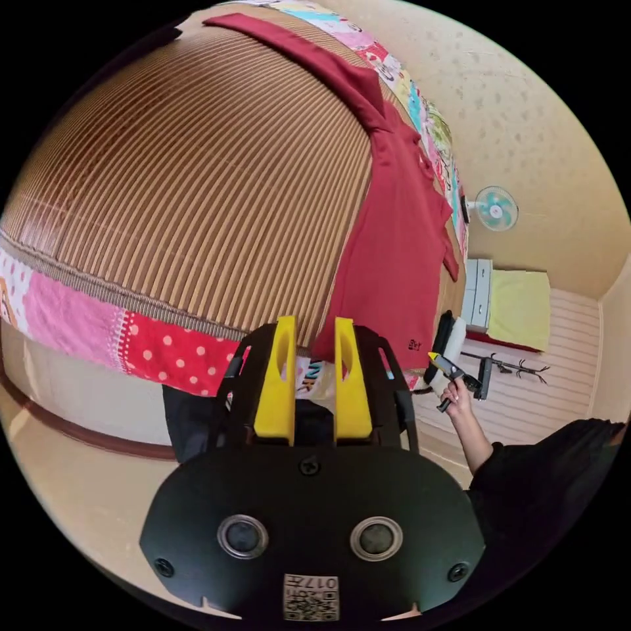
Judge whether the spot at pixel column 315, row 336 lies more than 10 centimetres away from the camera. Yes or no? Yes.
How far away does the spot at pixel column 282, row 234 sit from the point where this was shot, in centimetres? Depth: 21.2 centimetres.
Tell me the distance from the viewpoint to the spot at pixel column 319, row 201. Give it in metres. Depth: 0.237 metres.
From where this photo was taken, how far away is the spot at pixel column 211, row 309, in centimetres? Estimated at 17.5 centimetres.
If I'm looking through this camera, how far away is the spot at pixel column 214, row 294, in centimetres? 17.5 centimetres, roughly.
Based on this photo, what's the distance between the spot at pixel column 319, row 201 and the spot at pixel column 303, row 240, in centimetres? Around 7.0 centimetres, point to point.
